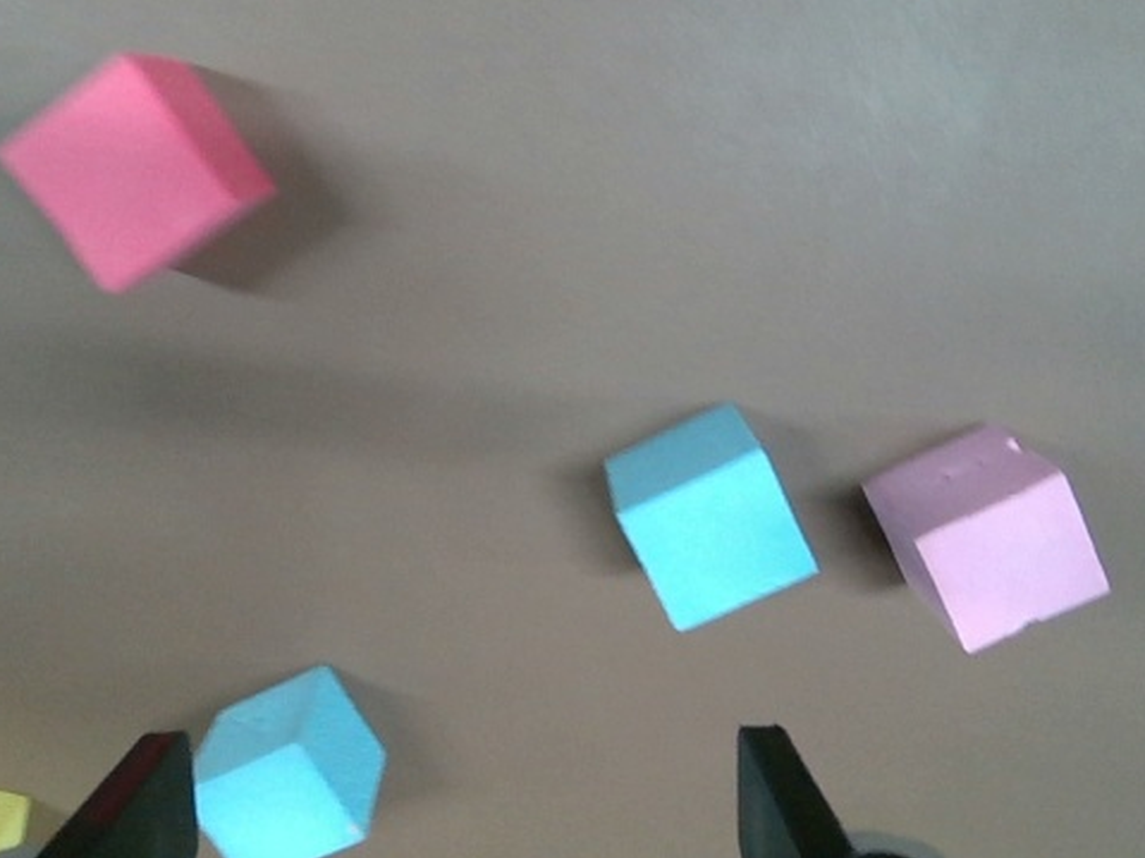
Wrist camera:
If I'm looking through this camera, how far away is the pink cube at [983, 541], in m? around 0.357 meters
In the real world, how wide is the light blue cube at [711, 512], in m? around 0.062 meters
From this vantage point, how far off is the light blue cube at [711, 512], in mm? around 355 millimeters
